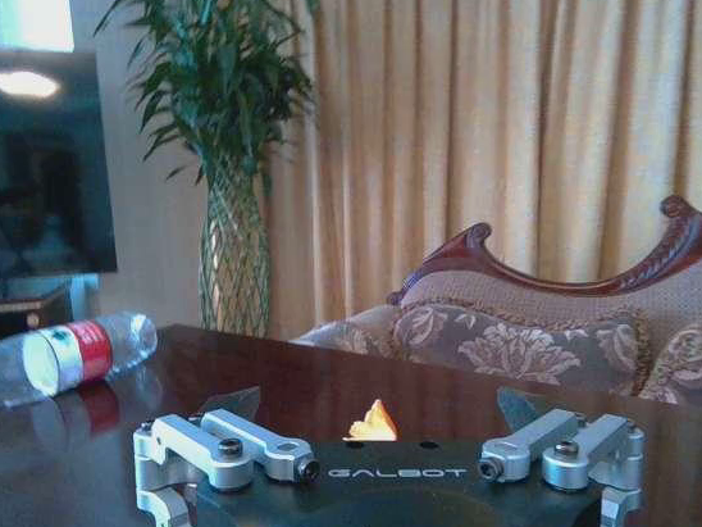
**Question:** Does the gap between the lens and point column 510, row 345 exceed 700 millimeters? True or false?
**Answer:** true

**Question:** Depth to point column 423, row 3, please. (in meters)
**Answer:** About 2.242 meters from the camera.

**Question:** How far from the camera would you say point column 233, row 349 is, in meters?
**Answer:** About 0.624 meters.

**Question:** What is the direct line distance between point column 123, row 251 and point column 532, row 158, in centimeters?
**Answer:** Around 201.3 centimeters.

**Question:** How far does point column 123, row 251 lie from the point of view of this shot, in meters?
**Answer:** Point column 123, row 251 sits about 2.583 meters away.

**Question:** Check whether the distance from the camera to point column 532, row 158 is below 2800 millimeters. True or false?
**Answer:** true

